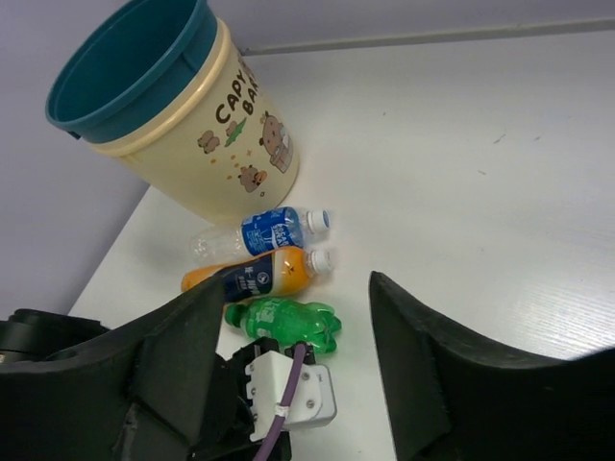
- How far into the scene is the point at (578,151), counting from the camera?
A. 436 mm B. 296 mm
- A
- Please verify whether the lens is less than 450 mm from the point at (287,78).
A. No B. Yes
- A
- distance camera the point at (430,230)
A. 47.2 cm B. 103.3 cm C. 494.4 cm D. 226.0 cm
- A
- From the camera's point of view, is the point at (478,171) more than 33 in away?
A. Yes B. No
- B
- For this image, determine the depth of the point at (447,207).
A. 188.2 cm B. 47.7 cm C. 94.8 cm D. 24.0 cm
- B
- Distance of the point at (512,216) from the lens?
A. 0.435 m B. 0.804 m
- A
